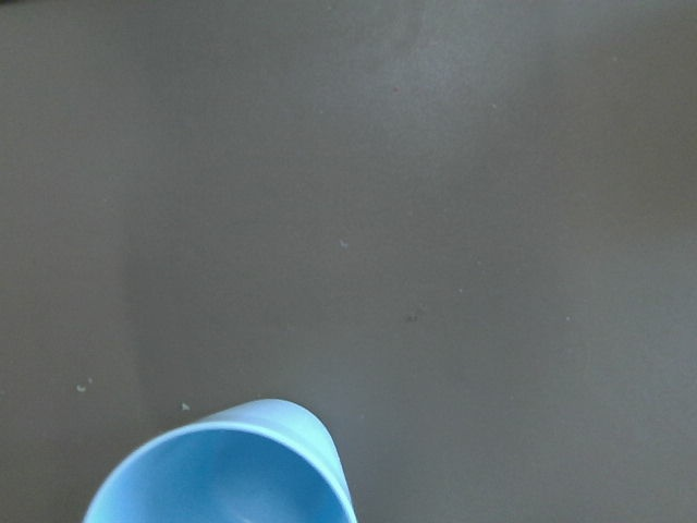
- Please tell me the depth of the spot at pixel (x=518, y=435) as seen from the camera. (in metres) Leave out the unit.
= 0.217
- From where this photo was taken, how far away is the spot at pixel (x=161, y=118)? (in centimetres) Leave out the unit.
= 23.2
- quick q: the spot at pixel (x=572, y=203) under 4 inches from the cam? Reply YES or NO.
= NO
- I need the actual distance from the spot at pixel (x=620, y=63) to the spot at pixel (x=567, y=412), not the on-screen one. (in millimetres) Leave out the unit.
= 159
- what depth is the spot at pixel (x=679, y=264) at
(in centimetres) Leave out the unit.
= 22.1
